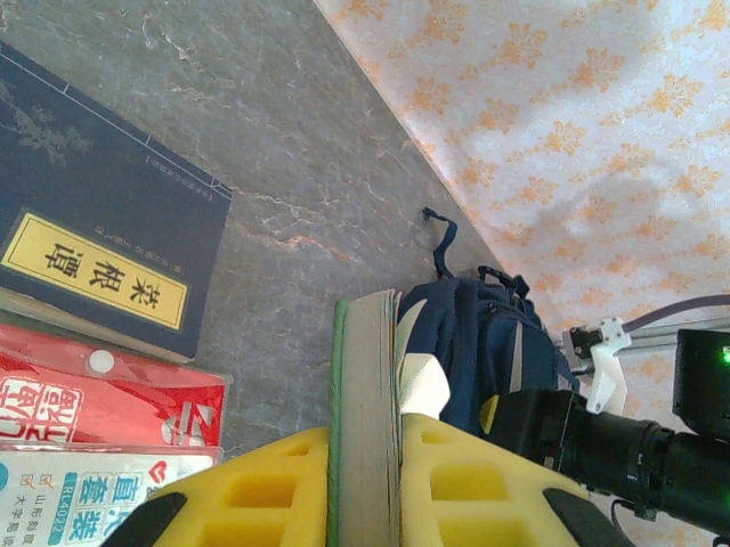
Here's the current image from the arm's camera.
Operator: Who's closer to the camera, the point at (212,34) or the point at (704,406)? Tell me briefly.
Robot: the point at (704,406)
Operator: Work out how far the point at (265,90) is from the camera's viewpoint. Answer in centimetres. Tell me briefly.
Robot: Estimated at 39.4 cm.
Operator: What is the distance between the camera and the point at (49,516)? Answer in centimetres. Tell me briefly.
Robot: Somewhere near 19.8 cm.
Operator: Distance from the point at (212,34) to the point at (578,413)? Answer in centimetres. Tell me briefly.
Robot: I get 41.6 cm.
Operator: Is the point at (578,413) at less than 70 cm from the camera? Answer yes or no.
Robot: yes
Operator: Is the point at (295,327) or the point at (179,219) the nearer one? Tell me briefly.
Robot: The point at (179,219), I think.
